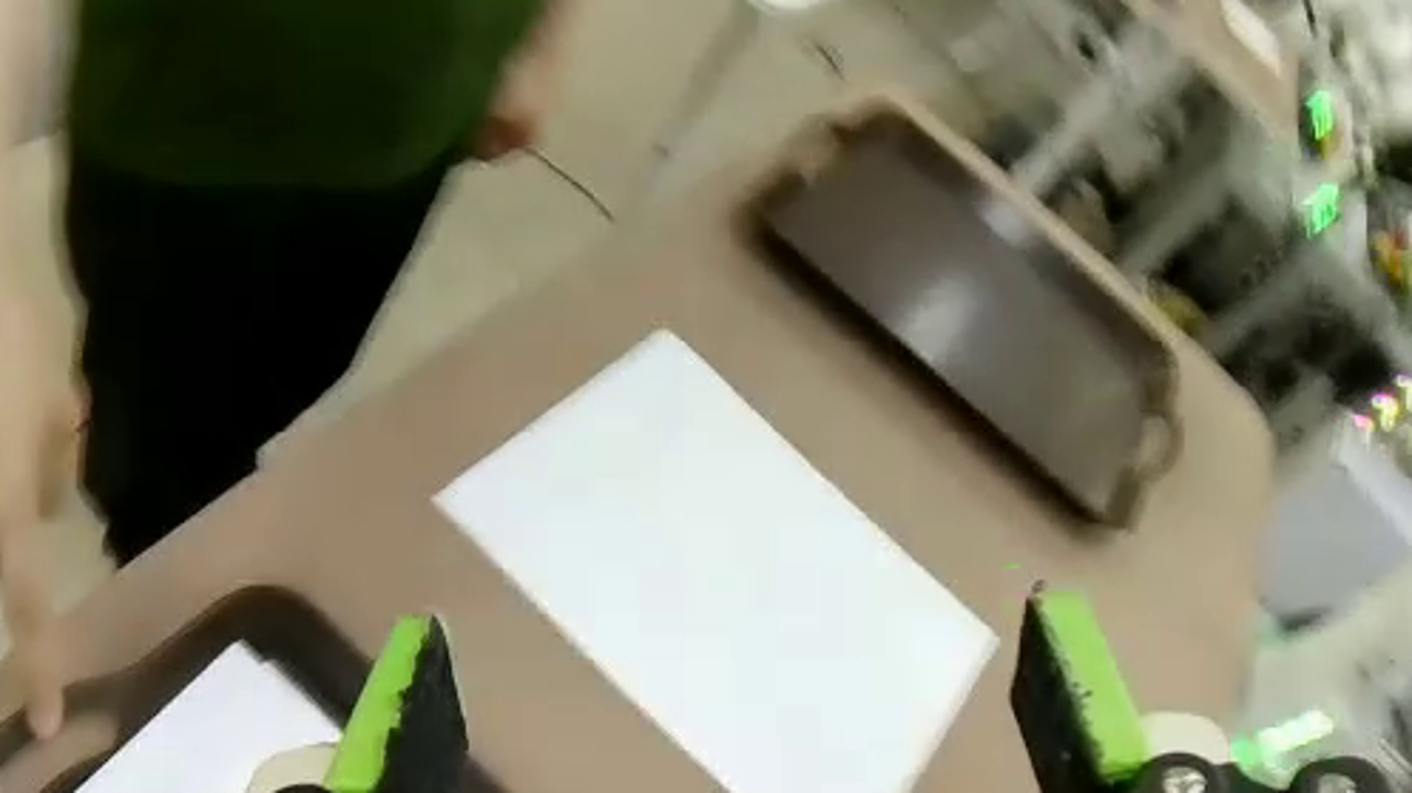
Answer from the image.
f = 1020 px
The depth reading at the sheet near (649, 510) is 23 inches.
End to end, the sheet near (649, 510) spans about 12 inches.
